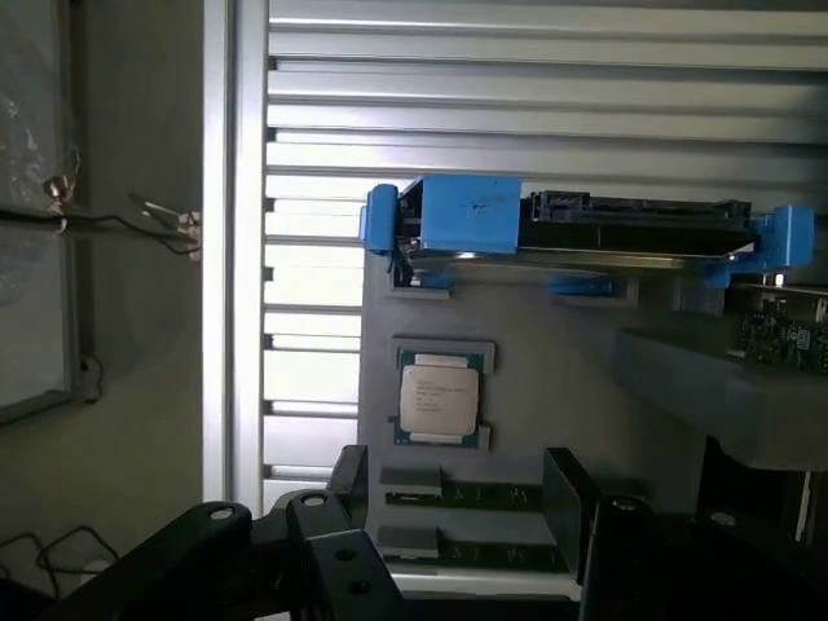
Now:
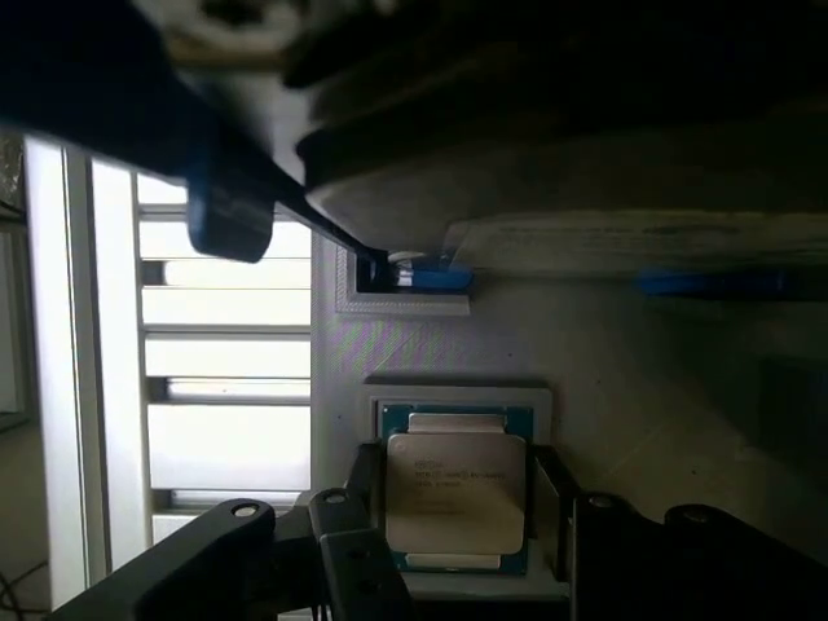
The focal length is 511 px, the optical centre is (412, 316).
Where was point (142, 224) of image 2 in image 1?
[267, 246]
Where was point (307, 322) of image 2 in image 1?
[360, 304]
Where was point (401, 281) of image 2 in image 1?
[413, 282]
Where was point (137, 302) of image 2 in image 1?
[261, 290]
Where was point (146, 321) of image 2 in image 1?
[266, 302]
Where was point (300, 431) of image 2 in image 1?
[353, 365]
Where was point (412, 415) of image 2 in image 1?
[417, 356]
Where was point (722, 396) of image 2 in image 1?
[592, 350]
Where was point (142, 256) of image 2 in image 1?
[265, 265]
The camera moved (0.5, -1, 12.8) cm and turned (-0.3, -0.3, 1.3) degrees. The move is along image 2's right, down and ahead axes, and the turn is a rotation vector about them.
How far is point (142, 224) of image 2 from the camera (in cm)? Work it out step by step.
Same point in image 1: (267, 246)
Lens distortion: small
With the camera's turn undone = (267, 246) rotated by (0.3, 0.3, -1.3) degrees = (268, 247)
Disparity in x = 268 - 142 = 126 px
Pixels from centre = 268 - 412 = -144 px
Depth = (focal length · move right - pixels from centre · move ahead) / disparity = (511 · 0.5 - (-144) · 12.8) / 126 = (255.5 - (-1843.2)) / 126 = 2098.7 / 126 = 16.7 cm
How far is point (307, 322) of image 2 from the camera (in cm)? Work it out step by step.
Same point in image 1: (360, 304)
Lens distortion: small
With the camera's turn undone = (360, 304) rotated by (0.3, 0.3, -1.3) degrees = (362, 302)
Disparity in x = 362 - 307 = 55 px
Pixels from centre = 362 - 412 = -50 px
Depth = (focal length · move right - pixels from centre · move ahead) / disparity = (511 · 0.5 - (-50) · 12.8) / 55 = (255.5 - (-640)) / 55 = 895.5 / 55 = 16.3 cm
